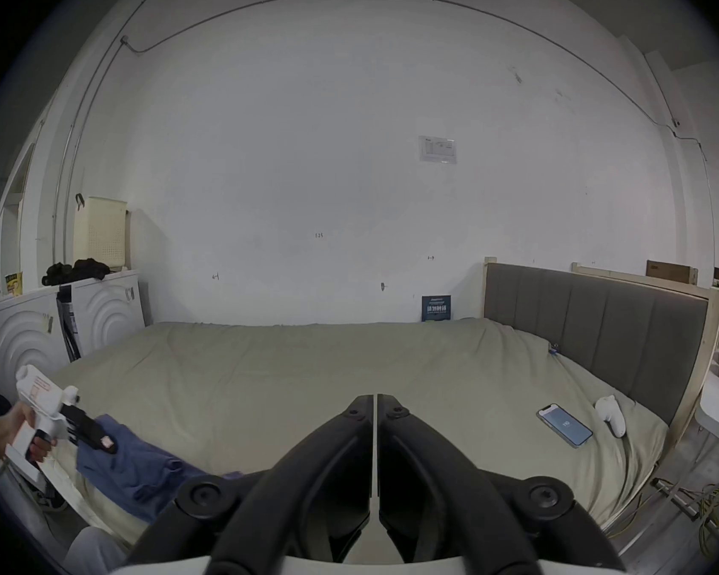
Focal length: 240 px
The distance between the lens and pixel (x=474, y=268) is 1.30 metres.
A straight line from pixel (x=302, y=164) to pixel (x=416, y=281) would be 0.90 metres long.
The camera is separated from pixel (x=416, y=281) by 1.30 metres.
